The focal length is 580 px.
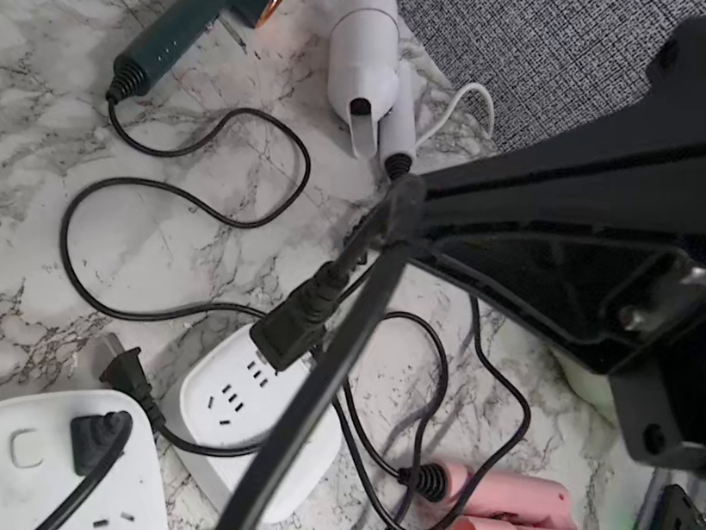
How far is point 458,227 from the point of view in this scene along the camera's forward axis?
15.5 centimetres

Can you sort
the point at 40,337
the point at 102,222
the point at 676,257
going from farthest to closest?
1. the point at 102,222
2. the point at 40,337
3. the point at 676,257

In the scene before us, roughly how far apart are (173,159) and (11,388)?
0.668ft

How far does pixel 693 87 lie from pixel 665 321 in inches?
2.06

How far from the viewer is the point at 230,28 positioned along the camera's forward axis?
1.726 feet

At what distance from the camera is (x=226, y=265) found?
1.341ft

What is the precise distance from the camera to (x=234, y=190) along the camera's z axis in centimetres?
44.4

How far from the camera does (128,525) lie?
0.855 feet

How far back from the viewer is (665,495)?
62.7cm

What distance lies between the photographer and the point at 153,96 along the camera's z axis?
1.407 ft

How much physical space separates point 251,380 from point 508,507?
8.41 inches

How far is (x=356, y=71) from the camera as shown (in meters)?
0.529

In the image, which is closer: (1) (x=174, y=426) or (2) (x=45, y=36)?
(1) (x=174, y=426)

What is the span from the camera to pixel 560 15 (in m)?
0.742

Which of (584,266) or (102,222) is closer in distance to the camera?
(584,266)

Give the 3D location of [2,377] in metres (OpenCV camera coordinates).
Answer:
(-0.185, 0.057, 0.270)

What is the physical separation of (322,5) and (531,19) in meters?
0.252

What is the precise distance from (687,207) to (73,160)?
1.091 ft

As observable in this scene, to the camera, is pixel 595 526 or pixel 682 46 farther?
pixel 595 526

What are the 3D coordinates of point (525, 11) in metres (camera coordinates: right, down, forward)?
(0.182, -0.272, 0.755)

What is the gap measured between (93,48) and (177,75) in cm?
7.2

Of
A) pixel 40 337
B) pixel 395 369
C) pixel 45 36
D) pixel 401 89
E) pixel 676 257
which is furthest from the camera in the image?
pixel 401 89

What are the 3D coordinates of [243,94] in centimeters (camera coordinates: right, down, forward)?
(-9.7, -13.8, 49.9)
